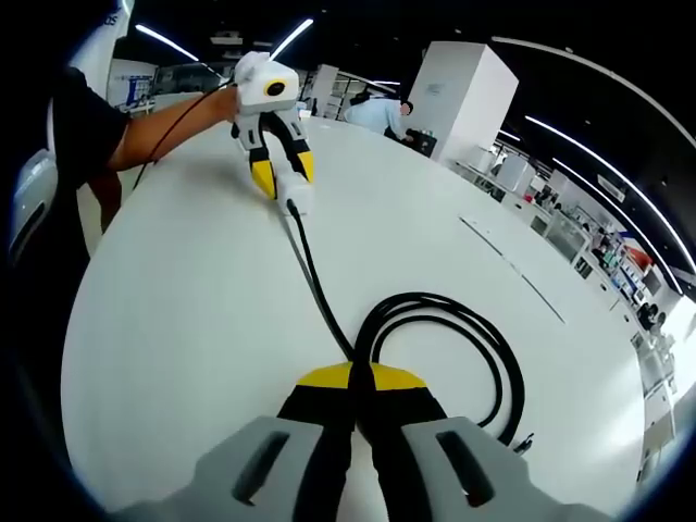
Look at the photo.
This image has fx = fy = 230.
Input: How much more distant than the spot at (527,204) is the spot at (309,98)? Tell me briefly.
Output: By about 2.921 m.
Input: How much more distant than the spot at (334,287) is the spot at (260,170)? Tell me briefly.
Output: By about 0.048 m.
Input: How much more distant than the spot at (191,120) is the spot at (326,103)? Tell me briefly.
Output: By about 5.102 m.
